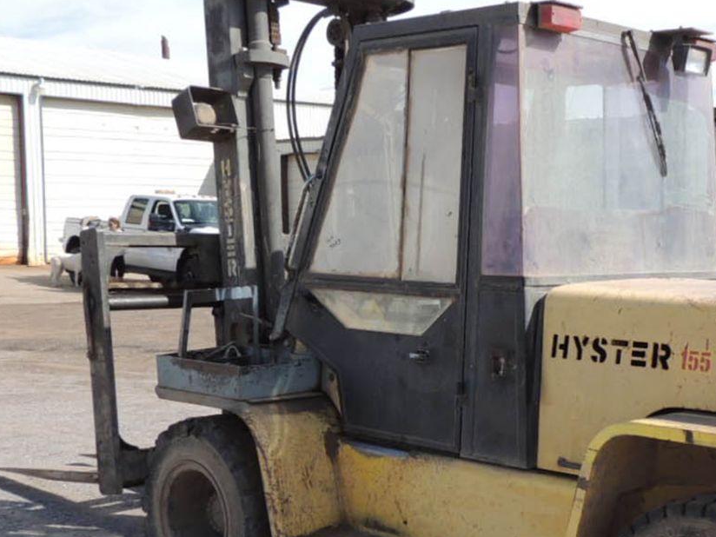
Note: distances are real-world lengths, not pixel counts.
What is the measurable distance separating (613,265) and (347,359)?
3.98 ft

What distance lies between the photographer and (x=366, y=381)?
16.9 ft

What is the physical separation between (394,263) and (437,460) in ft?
2.63

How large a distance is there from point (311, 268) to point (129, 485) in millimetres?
1646

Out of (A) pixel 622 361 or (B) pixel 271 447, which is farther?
(B) pixel 271 447

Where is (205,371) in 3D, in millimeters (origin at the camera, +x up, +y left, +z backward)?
(-461, 671, -5566)

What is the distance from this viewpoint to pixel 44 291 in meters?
26.0

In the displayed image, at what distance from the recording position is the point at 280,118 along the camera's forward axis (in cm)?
701

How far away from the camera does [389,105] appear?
496 cm

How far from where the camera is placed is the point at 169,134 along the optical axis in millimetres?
34708

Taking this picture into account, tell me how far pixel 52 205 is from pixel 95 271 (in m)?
26.9

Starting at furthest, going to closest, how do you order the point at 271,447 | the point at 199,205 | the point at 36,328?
the point at 199,205 → the point at 36,328 → the point at 271,447

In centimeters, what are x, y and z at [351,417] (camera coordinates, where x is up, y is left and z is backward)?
(-63, 2, -523)

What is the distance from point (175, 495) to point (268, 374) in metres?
0.92

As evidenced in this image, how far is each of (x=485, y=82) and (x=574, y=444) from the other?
1348mm

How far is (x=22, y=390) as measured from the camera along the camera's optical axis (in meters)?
12.6

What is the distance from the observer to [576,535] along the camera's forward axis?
400cm

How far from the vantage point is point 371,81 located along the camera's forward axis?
502 centimetres

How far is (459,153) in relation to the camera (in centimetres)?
464

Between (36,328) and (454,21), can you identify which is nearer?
(454,21)

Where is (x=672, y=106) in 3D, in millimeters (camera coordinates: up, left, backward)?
(676, -1310, -5116)

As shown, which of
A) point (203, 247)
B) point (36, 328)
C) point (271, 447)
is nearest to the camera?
point (271, 447)

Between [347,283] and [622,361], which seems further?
[347,283]
